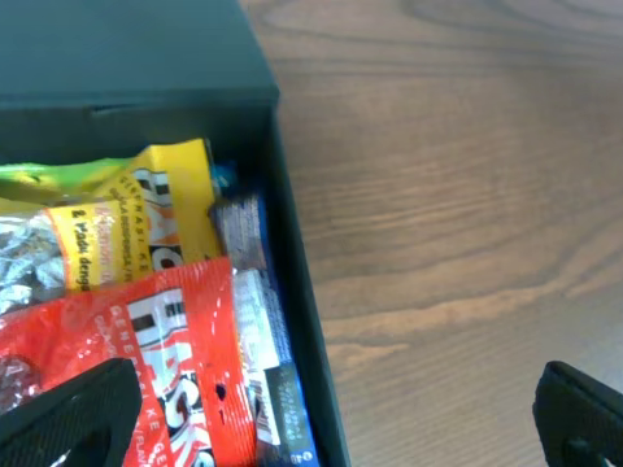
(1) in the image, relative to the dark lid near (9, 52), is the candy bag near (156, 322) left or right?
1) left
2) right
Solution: 2
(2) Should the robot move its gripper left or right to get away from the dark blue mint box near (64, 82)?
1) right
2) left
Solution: 1
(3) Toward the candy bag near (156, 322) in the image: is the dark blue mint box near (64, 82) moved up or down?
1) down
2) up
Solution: 1
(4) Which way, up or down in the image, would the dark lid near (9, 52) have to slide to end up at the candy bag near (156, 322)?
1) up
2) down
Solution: 2
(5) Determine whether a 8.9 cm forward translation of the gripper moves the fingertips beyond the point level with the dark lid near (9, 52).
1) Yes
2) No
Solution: 2
